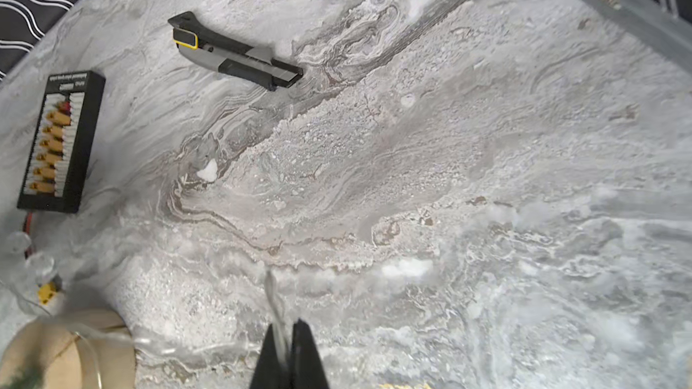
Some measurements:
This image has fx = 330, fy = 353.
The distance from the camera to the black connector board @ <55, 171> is 34.5cm.
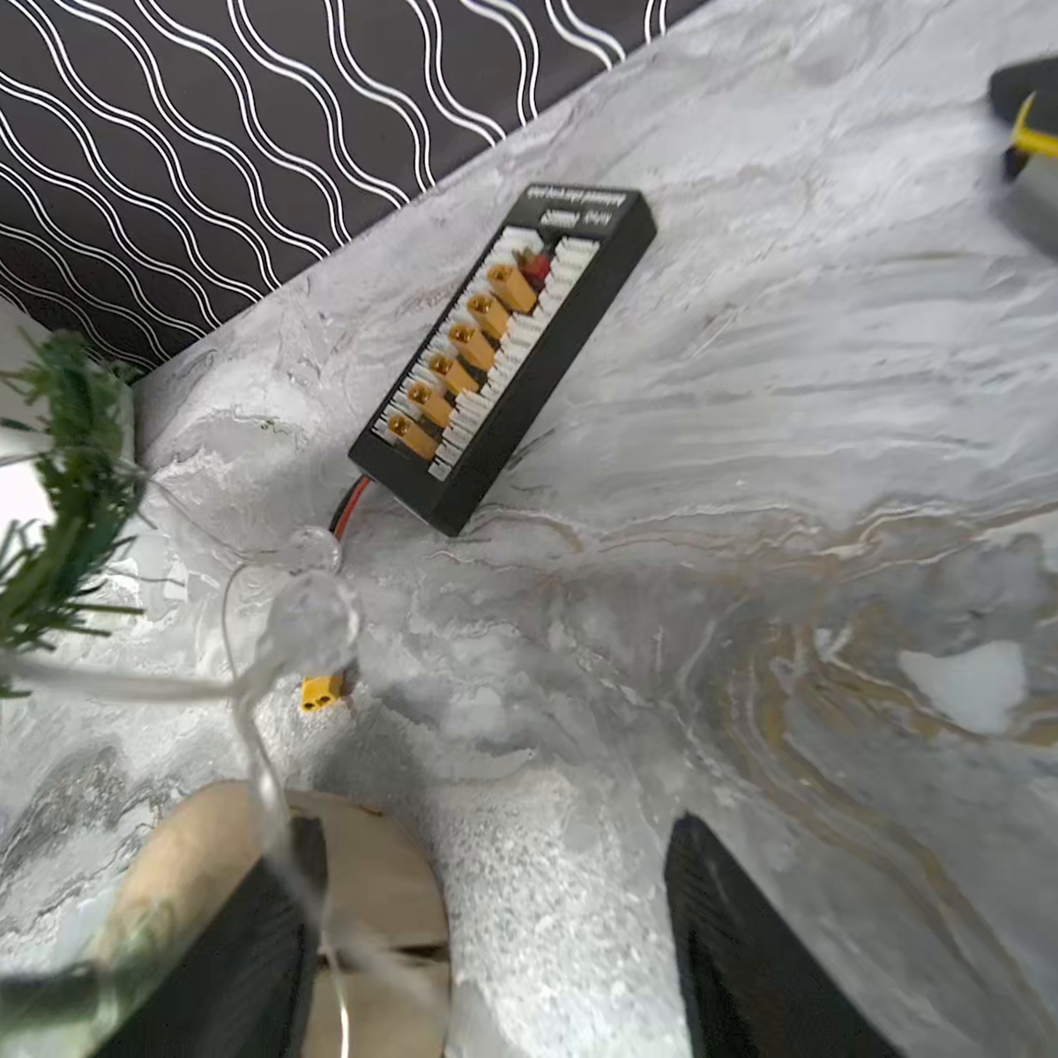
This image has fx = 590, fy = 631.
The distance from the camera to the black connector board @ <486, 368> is 23.6cm.
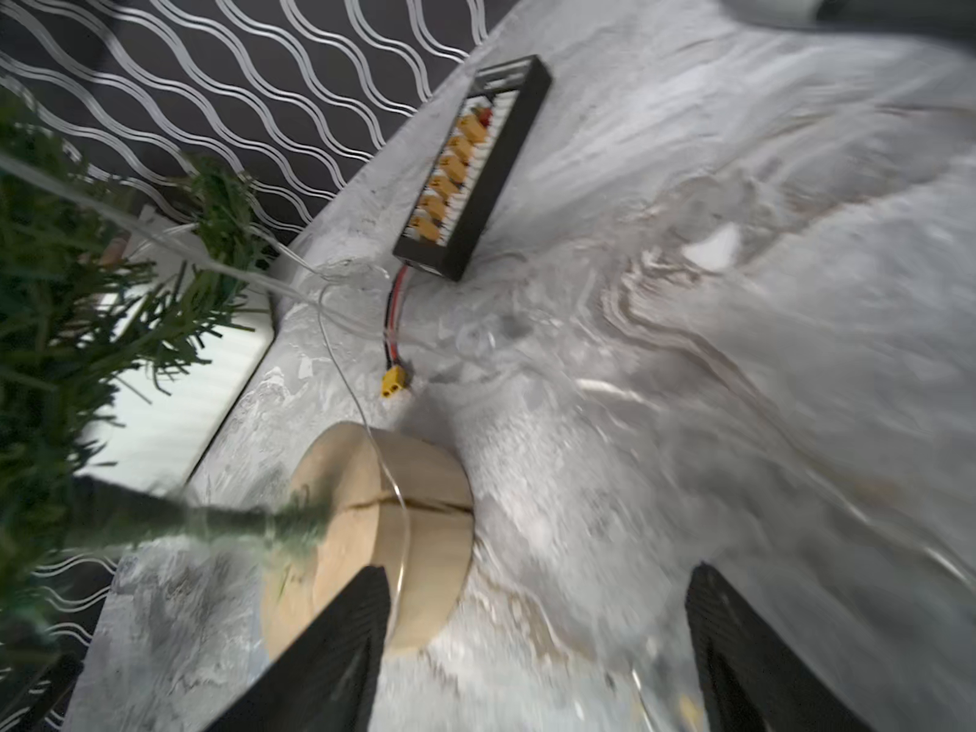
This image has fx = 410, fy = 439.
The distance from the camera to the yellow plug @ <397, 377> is 25.7cm.
